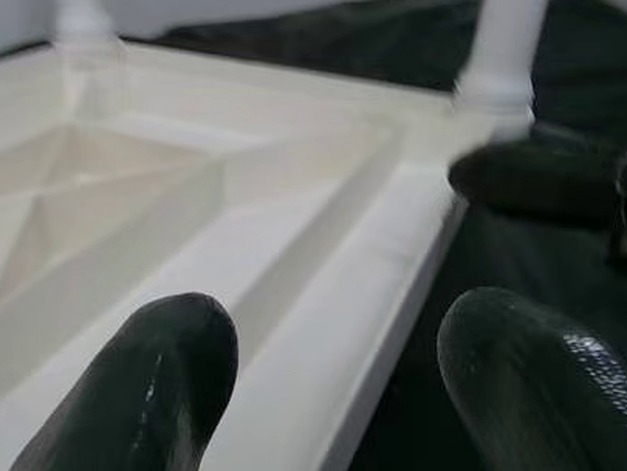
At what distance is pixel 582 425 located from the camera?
6.4 centimetres

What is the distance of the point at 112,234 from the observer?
255mm

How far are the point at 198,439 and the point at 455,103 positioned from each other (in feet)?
1.174

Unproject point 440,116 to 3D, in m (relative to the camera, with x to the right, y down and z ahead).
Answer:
(0.078, -0.073, 0.397)

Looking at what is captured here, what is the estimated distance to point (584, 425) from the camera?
0.210ft

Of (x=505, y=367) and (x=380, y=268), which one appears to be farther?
(x=380, y=268)

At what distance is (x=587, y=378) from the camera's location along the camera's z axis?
2.71 inches

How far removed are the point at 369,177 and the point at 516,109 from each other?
127 mm

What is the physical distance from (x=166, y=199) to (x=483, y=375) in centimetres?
22.7

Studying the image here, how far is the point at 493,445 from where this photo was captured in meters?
0.083

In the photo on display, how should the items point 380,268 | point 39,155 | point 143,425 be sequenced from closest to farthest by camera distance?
1. point 143,425
2. point 380,268
3. point 39,155

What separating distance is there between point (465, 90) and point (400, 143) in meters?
0.061

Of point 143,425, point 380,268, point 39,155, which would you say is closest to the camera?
point 143,425

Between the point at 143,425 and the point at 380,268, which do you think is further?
the point at 380,268

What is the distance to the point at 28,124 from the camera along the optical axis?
40.7 cm

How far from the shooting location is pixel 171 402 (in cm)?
6.9

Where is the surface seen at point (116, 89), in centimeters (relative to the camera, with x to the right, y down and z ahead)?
(-14.7, -10.9, 46.8)

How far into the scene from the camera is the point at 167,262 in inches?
11.25

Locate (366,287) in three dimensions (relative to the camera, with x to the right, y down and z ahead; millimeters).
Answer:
(22, 22, 266)

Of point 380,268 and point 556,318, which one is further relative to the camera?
point 380,268

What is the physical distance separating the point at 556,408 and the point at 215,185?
0.275m

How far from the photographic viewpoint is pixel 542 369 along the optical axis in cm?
7.3

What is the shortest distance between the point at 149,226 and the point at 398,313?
11.7cm
